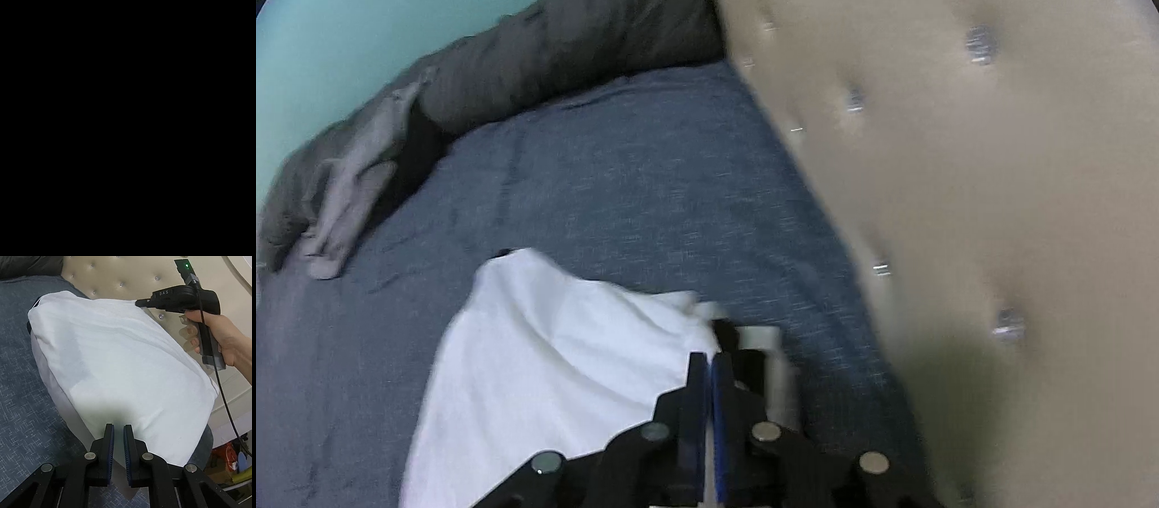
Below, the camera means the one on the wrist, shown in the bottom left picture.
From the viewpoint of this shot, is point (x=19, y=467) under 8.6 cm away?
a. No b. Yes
a. No
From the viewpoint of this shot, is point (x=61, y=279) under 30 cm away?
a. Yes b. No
b. No
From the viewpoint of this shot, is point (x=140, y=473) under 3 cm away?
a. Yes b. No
b. No
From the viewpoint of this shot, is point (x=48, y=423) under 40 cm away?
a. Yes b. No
a. Yes
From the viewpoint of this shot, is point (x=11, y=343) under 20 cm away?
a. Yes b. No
b. No
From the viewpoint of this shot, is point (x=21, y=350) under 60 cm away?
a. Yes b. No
a. Yes
